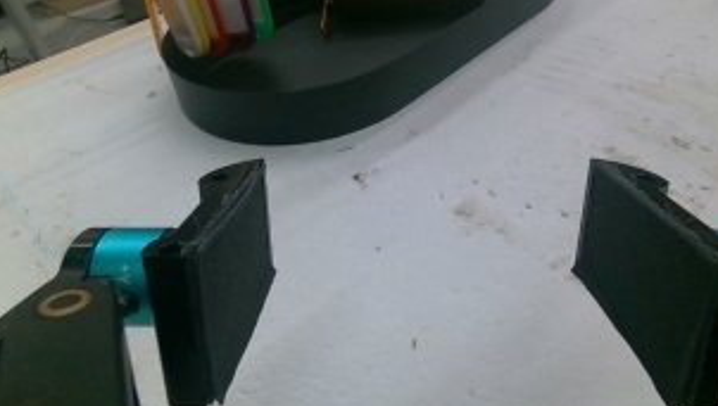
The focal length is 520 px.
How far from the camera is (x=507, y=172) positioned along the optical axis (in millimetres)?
224

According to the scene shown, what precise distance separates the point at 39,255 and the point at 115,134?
0.285ft

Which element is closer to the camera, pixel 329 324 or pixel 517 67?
pixel 329 324

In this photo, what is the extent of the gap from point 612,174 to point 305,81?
0.226 meters

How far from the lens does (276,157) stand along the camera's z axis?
0.823 ft

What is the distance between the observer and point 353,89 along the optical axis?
244 mm

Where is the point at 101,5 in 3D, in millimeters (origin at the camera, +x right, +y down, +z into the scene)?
(-1074, -826, 2169)

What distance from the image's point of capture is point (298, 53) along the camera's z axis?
1.074 ft

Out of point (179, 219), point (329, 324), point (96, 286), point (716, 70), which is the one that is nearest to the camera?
point (96, 286)

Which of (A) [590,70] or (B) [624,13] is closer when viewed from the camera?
(A) [590,70]

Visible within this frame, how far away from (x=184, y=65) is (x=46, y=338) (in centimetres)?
26.8

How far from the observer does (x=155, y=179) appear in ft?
0.819

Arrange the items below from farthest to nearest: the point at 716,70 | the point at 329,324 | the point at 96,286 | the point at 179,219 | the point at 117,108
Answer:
the point at 117,108 → the point at 716,70 → the point at 179,219 → the point at 329,324 → the point at 96,286

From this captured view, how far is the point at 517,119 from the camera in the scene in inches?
9.89

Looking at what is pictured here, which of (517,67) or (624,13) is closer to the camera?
(517,67)

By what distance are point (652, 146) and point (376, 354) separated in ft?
0.519

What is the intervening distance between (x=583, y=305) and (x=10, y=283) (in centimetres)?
21.8

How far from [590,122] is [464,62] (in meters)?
0.082

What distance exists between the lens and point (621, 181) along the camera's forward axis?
0.310 feet

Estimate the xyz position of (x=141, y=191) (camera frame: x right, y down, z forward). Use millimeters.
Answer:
(-101, -6, 245)

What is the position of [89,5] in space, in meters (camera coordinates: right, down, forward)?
(-1.119, -0.822, 2.160)

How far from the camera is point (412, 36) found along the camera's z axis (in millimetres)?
327

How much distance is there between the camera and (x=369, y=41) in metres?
0.330
